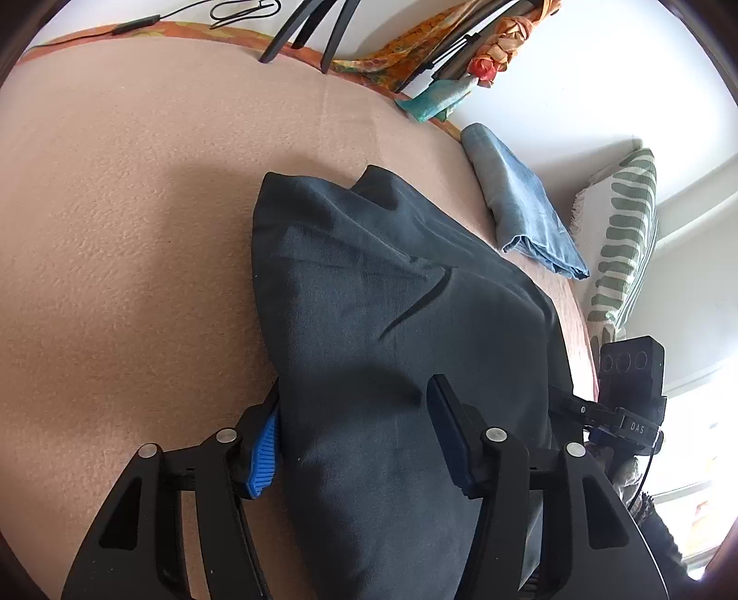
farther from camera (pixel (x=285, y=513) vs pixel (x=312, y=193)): Pixel (x=312, y=193)
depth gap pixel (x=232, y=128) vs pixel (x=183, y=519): 82 millimeters
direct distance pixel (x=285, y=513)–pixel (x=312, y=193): 152 millimeters
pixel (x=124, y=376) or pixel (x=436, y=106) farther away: Pixel (x=436, y=106)
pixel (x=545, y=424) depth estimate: 152 millimeters
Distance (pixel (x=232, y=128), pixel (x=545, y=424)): 298 millimeters
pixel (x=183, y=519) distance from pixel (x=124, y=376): 64 millimeters
